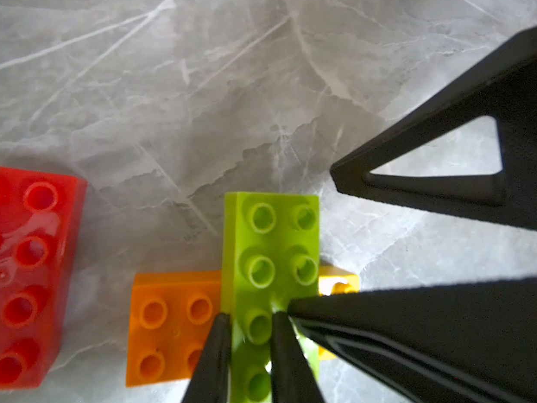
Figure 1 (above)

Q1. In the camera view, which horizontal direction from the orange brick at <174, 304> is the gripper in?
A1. right

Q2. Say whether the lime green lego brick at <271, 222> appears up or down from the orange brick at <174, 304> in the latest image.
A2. up

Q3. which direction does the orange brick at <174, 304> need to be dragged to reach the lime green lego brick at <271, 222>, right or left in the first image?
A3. right

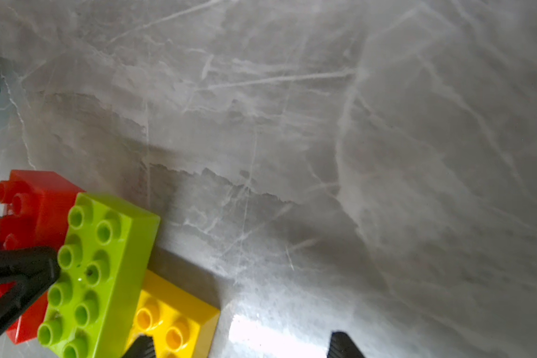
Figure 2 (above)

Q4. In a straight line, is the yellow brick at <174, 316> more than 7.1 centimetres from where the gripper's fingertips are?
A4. no

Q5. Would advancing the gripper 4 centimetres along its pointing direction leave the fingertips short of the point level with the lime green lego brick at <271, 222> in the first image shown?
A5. no

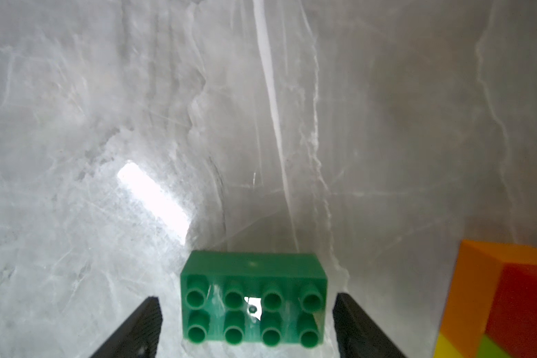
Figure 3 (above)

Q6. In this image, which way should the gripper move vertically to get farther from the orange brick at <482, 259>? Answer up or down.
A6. down

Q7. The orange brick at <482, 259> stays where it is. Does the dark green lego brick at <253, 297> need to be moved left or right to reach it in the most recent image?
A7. right

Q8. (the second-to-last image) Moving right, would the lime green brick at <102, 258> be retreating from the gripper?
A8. no

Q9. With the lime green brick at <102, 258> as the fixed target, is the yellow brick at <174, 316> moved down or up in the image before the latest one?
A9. up

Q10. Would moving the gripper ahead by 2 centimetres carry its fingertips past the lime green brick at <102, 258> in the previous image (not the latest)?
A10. no

